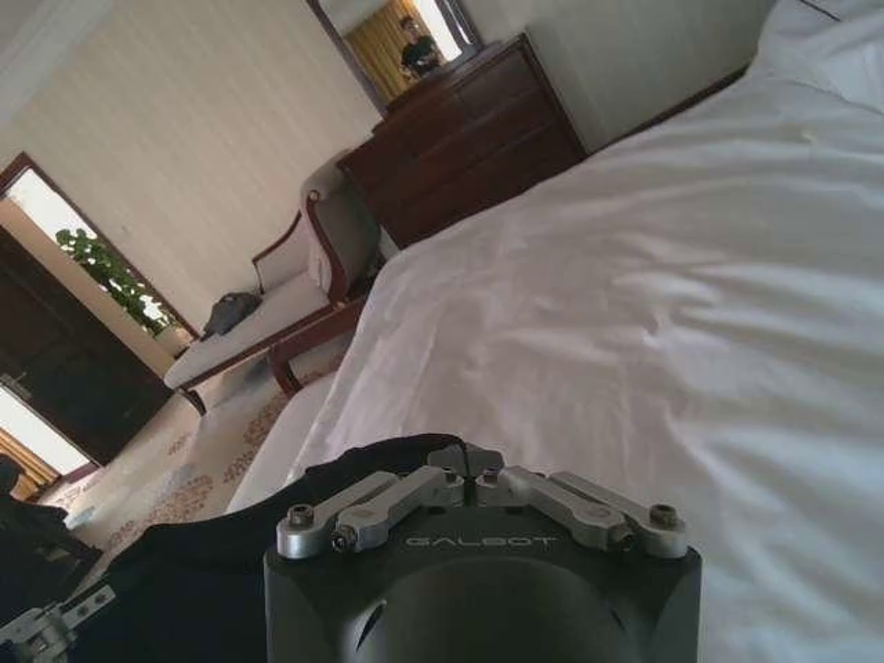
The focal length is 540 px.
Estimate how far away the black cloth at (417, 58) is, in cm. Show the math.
True span ≈ 17.8 cm
Endpoints: (404, 66), (433, 50)
Apparent span = √((433 − 404)² + (66 − 50)²) = 33 px
Distance from the camera = focal length × true span / apparent span = 540 × 17.8 / 33 = 291.3 cm
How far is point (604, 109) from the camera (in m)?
2.96
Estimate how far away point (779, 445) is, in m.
0.45
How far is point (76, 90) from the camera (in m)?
3.39
